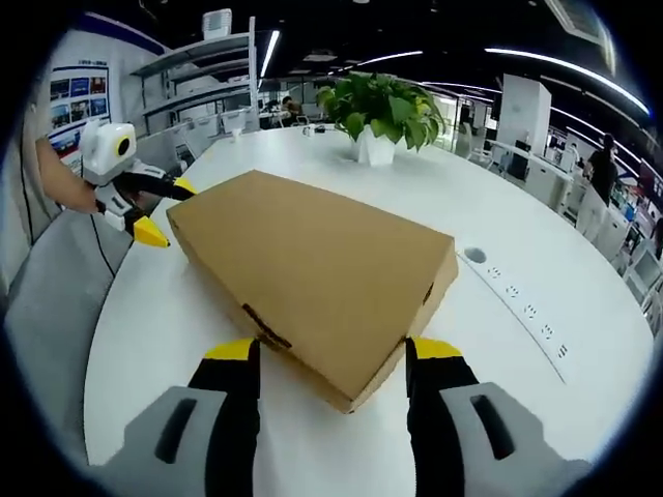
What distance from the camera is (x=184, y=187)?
24.9 cm

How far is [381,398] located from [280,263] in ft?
0.455

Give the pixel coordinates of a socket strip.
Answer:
[518, 300]

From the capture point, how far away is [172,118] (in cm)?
251.2

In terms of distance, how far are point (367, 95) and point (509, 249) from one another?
48.1cm

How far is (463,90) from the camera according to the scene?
4214mm

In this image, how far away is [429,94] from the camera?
0.445 m

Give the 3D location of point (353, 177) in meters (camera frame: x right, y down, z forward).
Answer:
(0.053, -0.170, 0.533)

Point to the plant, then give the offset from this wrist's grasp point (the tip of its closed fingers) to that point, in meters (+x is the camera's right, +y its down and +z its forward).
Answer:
(378, 109), offset (0.107, -0.406, 0.350)

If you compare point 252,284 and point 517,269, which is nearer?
point 252,284

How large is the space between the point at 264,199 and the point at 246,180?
0.245 ft

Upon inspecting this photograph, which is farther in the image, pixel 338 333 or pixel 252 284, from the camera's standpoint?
pixel 252 284

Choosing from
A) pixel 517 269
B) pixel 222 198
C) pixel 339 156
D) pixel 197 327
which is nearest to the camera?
pixel 197 327

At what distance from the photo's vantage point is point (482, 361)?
15.8cm

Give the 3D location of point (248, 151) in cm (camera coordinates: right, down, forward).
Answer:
(-37.5, -41.3, 85.5)

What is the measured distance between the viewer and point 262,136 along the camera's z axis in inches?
47.68

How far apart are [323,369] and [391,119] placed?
56.2cm

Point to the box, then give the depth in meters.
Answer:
[311, 264], 0.140 meters

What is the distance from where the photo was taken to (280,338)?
0.324 feet

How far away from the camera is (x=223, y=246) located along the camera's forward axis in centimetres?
15.6

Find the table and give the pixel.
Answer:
(539,217)
